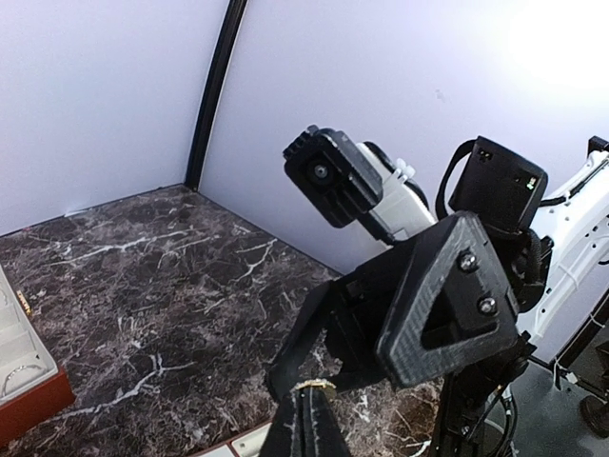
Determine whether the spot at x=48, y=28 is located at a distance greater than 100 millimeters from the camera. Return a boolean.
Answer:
true
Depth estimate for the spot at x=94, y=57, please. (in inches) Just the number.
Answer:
17.6
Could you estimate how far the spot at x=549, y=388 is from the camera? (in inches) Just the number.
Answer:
18.5
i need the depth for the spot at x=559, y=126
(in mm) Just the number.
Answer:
433
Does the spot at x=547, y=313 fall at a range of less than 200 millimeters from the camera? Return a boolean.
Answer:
false
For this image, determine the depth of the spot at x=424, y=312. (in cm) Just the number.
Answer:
10.3
